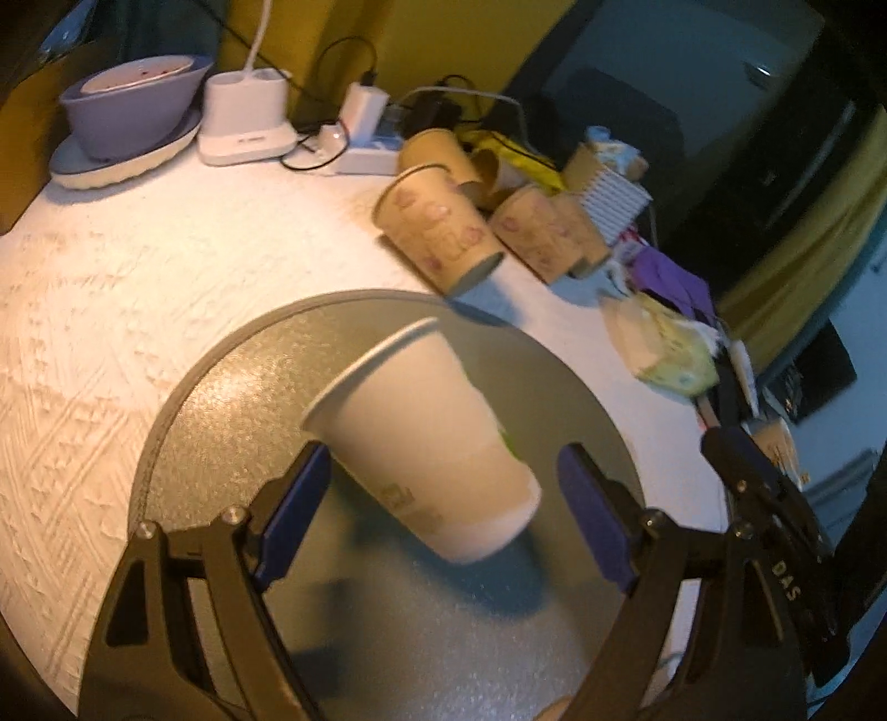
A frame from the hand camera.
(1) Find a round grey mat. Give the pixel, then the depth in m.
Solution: (232,388), 0.143 m
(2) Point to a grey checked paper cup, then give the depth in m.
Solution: I can't tell, because I don't see any grey checked paper cup.
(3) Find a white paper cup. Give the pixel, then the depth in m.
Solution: (427,443), 0.106 m
